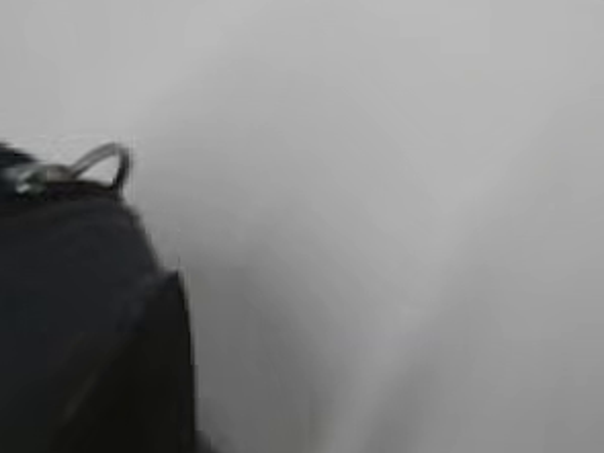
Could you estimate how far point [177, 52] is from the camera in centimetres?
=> 42.2 cm
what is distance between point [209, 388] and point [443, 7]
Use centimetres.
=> 19.0 cm
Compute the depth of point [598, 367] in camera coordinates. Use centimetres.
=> 33.4 cm
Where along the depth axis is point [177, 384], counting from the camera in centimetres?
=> 11.5 cm
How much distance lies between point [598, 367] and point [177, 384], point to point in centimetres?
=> 24.8 cm
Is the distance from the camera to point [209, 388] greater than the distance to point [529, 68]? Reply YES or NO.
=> NO
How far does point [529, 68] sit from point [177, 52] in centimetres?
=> 14.6 cm
